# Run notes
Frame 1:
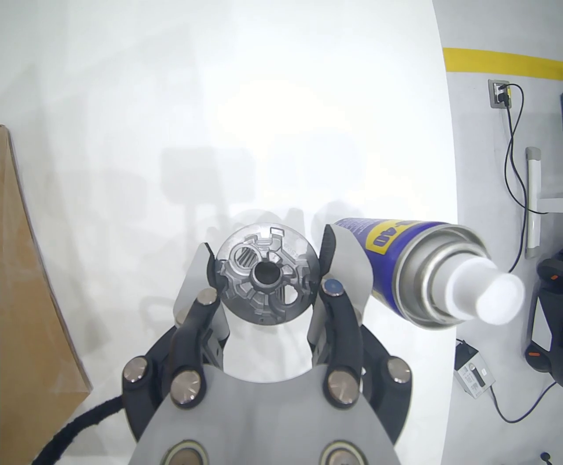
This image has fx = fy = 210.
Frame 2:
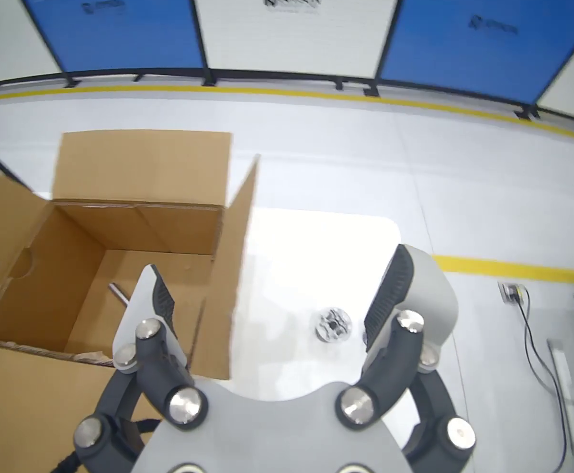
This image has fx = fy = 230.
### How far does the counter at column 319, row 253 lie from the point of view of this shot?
Looks like 500 millimetres.

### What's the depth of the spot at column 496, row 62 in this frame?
Roughly 1758 millimetres.

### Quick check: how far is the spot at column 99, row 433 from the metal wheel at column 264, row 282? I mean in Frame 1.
Looks like 240 millimetres.

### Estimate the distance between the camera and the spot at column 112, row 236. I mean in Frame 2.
436 millimetres from the camera.

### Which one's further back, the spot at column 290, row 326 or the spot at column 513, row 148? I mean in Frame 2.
My answer is the spot at column 513, row 148.

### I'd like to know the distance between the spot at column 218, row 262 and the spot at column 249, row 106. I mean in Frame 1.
Roughly 122 millimetres in a straight line.

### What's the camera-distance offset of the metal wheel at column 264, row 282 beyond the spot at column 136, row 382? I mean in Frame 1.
Estimated 42 millimetres.

